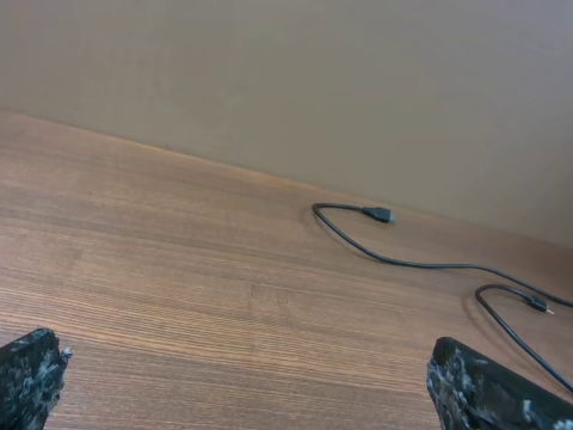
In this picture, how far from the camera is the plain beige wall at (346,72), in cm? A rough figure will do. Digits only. 58
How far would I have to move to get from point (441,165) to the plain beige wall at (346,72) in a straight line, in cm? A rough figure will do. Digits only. 24
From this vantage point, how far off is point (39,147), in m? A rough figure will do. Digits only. 0.47
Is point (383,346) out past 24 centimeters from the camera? Yes
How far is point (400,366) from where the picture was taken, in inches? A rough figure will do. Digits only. 14
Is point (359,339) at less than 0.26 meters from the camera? No
